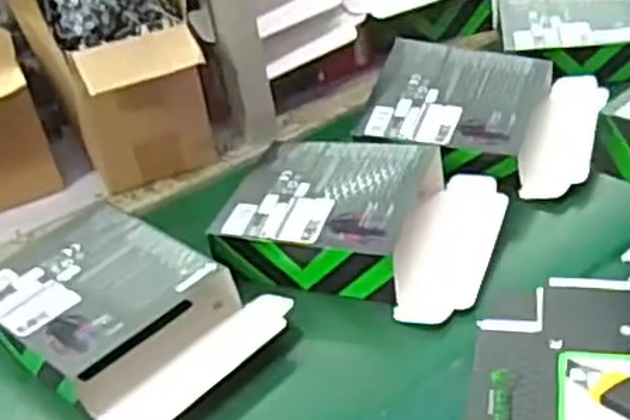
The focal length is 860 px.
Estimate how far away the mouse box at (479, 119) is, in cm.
94.9
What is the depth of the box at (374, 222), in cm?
82.2
